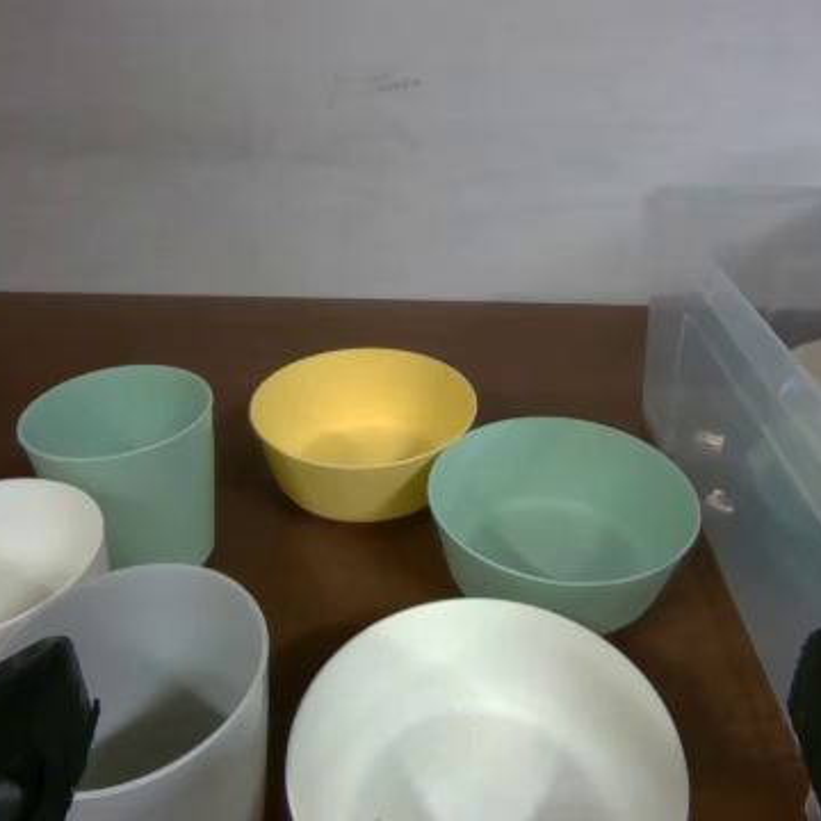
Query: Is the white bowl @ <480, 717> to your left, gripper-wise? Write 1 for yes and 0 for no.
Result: 0
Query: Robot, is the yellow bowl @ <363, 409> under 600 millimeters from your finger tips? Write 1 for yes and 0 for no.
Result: 1
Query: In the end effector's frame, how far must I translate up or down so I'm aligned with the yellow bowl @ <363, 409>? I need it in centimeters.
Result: It's 12.3 centimeters down.
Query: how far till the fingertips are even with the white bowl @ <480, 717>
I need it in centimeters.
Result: 12.6 centimeters along the approach axis.
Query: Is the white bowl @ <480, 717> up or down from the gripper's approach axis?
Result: It's down in the gripper's frame.
